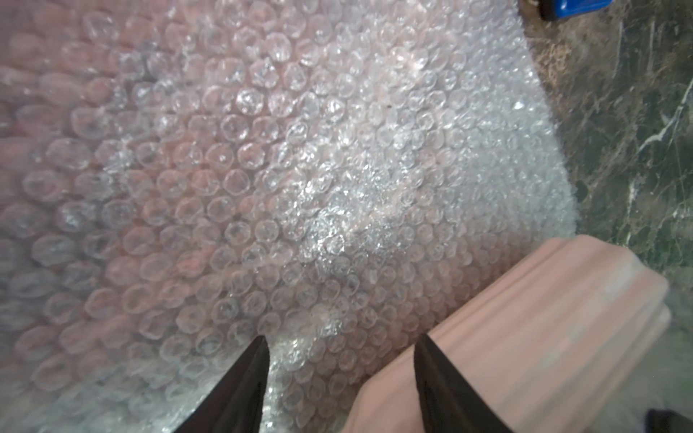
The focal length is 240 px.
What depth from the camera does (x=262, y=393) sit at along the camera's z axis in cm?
8.9

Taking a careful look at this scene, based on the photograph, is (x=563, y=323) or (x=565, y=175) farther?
(x=565, y=175)

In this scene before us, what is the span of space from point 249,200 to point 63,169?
0.056 meters

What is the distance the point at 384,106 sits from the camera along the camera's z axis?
115 mm

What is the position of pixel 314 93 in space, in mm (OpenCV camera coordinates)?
(-11, -47, 103)

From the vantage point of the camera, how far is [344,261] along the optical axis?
0.377ft

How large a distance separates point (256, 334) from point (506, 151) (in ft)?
0.539

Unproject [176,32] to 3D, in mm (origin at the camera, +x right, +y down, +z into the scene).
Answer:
(-58, -59, 85)

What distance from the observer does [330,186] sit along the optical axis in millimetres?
109

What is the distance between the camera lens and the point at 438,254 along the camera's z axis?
0.439 feet

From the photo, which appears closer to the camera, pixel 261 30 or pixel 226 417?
pixel 226 417

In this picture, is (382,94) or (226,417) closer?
(226,417)

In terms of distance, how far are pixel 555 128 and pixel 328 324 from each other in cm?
18.9

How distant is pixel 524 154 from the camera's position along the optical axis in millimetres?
153

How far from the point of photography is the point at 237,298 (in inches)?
3.90

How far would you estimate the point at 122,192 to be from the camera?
8.3 cm

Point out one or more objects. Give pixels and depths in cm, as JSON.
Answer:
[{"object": "white fluted vase", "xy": [532, 337], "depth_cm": 11.2}, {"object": "bubble wrap", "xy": [300, 169], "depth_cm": 10.4}]
